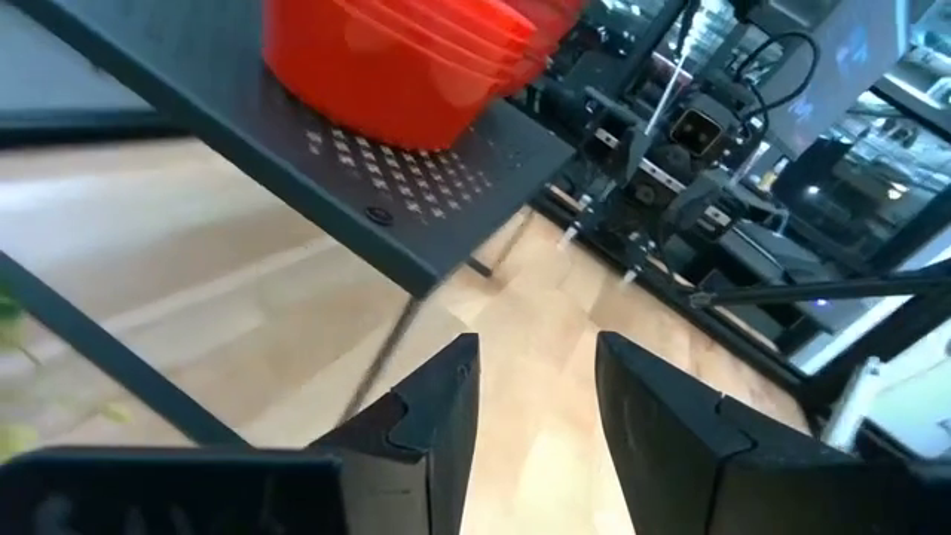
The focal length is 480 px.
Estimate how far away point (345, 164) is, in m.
0.176
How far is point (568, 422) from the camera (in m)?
0.385
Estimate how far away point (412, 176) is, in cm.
20.1
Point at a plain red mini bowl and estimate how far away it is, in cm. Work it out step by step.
Pixel: (381, 82)
Opposite edges: (265, 32), (475, 118)
Size in pixels = sqrt((475 - 265)^2 + (118 - 32)^2) = 227 px
True size ≈ 9.6 cm
Depth = focal length * true size / size in pixels = 480 * 9.6 / 227 = 20.3 cm
